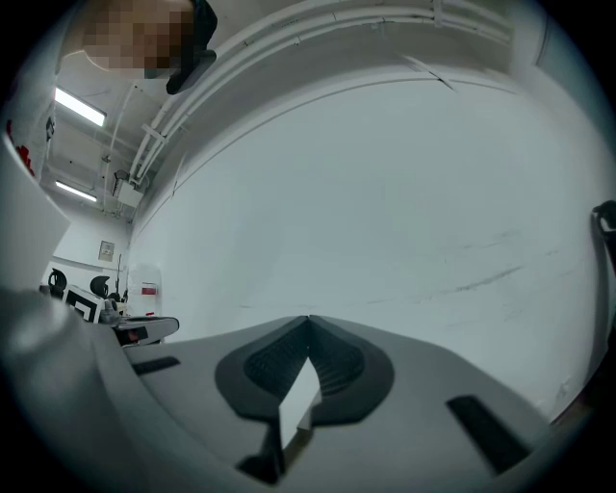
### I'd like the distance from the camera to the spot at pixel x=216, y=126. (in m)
1.243 metres

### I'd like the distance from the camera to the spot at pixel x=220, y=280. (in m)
0.569 metres

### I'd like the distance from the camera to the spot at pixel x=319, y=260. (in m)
0.428 metres

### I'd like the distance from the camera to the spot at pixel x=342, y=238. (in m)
0.416 metres

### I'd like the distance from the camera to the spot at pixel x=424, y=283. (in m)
0.307 metres

